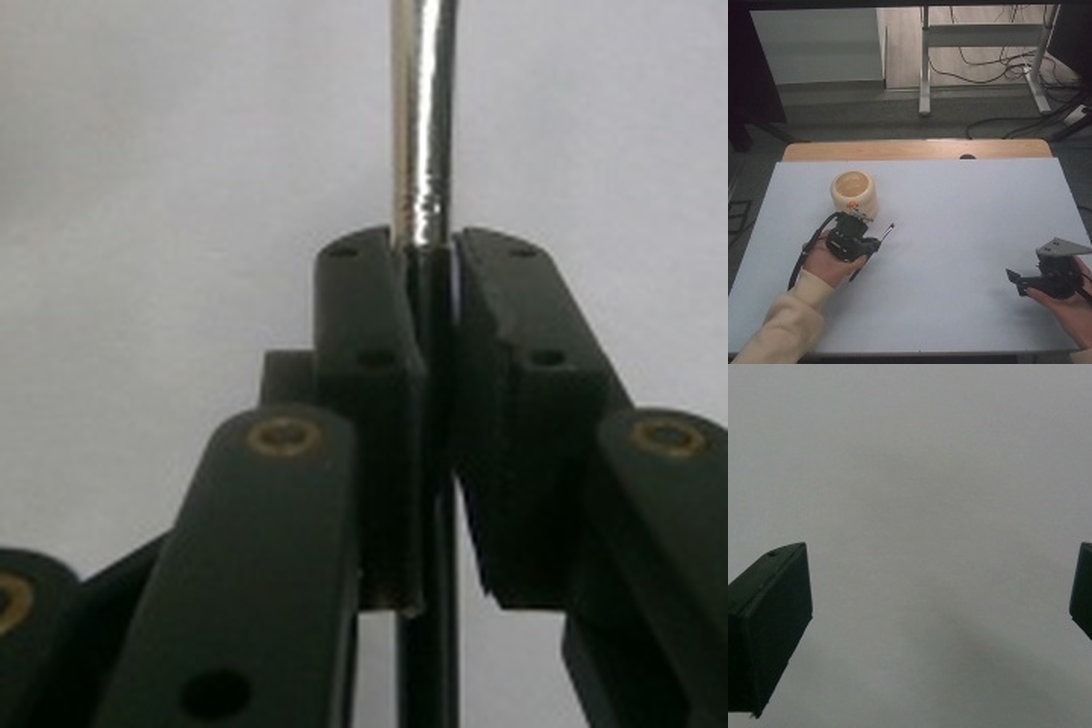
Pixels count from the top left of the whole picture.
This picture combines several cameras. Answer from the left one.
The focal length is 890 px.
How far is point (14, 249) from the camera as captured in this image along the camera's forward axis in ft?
0.517

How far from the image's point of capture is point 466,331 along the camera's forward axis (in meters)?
0.104

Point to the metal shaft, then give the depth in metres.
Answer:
(420, 86), 0.105 metres

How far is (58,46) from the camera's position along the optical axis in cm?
16.9

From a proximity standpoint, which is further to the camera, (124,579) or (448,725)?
(448,725)

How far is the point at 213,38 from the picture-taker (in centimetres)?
17.3

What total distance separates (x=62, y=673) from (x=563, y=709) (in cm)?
11.0

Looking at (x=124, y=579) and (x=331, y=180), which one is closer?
(x=124, y=579)

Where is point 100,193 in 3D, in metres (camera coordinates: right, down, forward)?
(-0.048, -0.031, 0.162)

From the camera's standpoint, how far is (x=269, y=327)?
15.9cm

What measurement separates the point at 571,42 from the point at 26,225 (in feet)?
0.369

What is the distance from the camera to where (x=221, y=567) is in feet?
0.210

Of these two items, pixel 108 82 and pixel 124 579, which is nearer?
pixel 124 579

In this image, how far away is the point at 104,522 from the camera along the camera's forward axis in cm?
14.7

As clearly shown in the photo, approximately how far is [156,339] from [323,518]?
95 mm

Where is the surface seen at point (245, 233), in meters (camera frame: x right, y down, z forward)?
(-0.022, -0.024, 0.163)

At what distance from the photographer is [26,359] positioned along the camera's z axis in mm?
153

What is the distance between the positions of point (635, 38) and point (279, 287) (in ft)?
0.301
